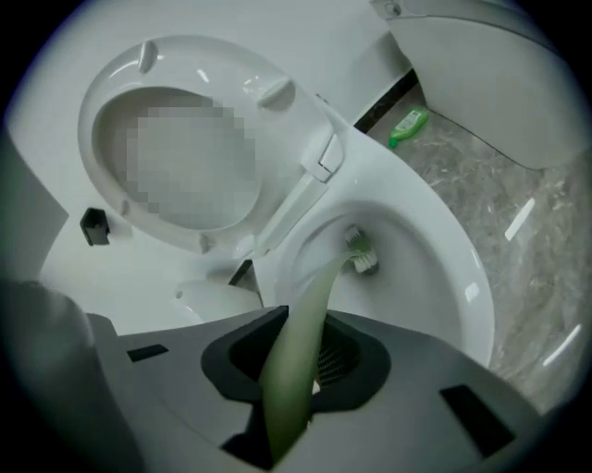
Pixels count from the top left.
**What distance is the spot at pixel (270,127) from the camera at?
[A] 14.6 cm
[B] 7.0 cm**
A

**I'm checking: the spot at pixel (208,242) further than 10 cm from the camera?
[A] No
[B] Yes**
B

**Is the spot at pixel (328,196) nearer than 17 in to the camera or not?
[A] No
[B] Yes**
B

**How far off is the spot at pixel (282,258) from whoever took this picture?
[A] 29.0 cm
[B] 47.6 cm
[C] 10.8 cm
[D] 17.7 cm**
A

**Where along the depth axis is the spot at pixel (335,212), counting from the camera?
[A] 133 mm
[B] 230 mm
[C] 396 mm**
B

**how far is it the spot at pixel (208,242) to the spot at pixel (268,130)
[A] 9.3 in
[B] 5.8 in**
A

